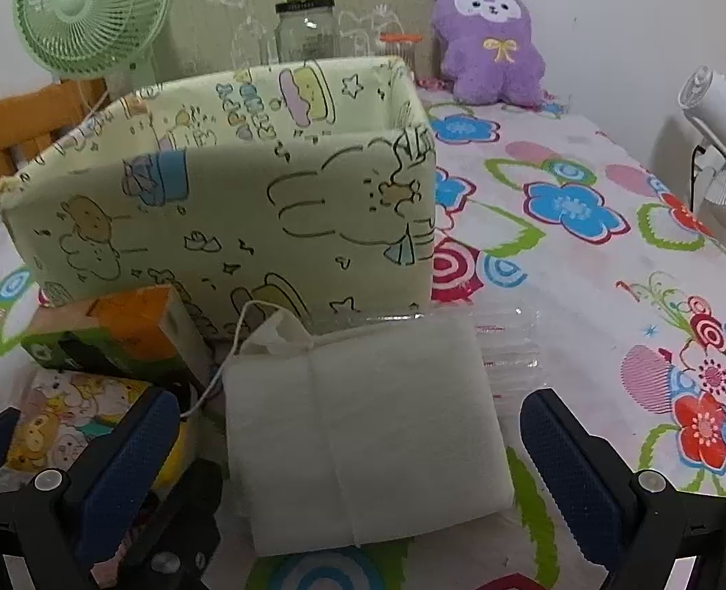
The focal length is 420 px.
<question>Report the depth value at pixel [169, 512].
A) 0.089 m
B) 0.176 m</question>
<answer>A</answer>
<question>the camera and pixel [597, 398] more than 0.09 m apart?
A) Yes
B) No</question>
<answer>A</answer>
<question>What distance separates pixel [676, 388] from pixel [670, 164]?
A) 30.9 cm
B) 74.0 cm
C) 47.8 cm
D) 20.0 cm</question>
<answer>B</answer>
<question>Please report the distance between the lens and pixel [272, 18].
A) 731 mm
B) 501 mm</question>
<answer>B</answer>
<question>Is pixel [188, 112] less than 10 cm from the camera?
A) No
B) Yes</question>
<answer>A</answer>
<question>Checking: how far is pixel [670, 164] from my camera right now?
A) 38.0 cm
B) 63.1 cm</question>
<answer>B</answer>
